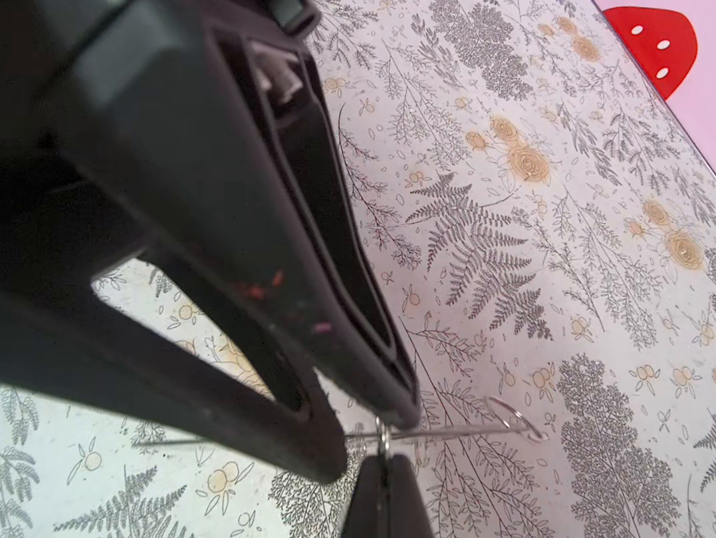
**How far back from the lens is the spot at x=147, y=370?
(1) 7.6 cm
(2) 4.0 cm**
(1) 7.6 cm

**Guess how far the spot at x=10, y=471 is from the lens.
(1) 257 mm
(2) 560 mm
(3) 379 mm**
(1) 257 mm

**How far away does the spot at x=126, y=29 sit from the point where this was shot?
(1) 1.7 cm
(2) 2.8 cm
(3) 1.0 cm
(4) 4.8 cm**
(4) 4.8 cm

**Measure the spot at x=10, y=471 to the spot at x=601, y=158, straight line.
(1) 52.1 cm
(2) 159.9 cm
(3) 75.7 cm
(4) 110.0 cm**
(1) 52.1 cm

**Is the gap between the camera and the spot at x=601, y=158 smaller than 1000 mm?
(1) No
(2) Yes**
(2) Yes

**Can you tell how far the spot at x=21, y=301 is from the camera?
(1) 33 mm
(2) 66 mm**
(2) 66 mm

